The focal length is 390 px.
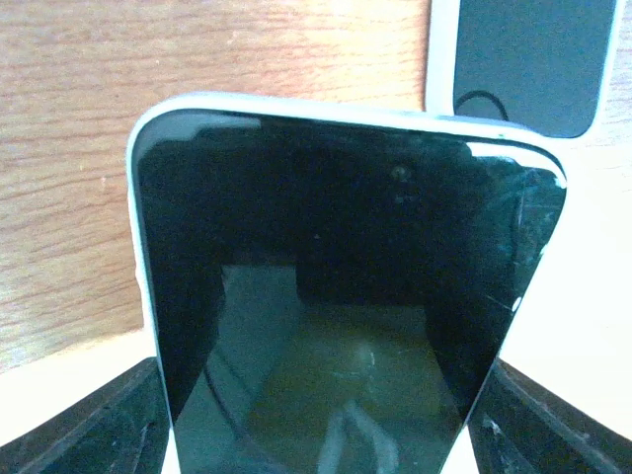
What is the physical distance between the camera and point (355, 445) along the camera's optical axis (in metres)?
0.09

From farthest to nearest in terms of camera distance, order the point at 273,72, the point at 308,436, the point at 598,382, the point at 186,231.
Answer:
1. the point at 598,382
2. the point at 273,72
3. the point at 308,436
4. the point at 186,231

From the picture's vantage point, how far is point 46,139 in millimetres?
97

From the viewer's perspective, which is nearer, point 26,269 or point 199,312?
point 199,312

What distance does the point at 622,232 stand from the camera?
18.6 cm

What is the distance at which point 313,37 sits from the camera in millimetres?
116

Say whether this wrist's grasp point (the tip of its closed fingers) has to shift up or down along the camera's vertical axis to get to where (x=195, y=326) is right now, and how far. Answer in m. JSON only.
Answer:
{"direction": "up", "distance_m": 0.017}

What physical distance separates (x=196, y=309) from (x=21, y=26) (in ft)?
0.26

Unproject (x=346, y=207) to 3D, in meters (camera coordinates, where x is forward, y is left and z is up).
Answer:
(0.066, -0.006, 0.005)

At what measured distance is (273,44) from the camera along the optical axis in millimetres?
112

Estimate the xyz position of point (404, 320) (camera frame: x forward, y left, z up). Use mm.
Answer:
(76, -18, -16)

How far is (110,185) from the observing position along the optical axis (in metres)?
0.10

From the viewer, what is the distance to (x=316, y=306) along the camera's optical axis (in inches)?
3.00

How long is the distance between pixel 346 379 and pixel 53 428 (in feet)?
0.18

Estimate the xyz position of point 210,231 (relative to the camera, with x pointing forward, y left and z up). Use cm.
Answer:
(7.0, 1.8, 0.1)

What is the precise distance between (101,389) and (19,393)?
0.06m

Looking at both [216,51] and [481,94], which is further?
[481,94]

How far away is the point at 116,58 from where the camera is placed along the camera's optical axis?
9.9 centimetres

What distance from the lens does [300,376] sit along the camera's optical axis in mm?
84

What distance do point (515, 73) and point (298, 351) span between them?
11.9 centimetres

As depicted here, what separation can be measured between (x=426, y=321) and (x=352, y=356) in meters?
0.02

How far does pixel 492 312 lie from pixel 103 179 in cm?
10.0

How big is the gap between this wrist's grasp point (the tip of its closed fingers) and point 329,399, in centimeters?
0.9

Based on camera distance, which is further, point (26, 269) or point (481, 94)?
point (481, 94)

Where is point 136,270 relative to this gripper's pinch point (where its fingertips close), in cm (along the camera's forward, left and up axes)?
(1.6, 5.2, 2.6)

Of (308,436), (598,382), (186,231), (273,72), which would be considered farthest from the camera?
(598,382)

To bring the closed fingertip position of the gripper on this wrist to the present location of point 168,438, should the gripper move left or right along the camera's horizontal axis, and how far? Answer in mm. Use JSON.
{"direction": "left", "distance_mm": 36}
